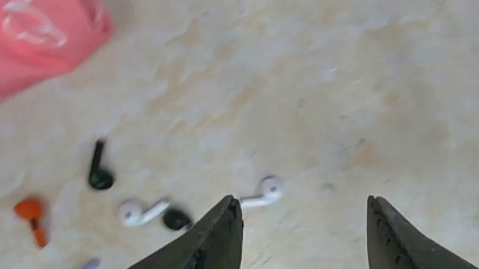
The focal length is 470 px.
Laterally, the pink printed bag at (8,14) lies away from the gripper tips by 6.2 inches left.
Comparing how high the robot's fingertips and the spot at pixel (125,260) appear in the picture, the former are higher.
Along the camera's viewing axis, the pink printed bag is 9.7 inches out.
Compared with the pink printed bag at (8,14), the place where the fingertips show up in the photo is lower.
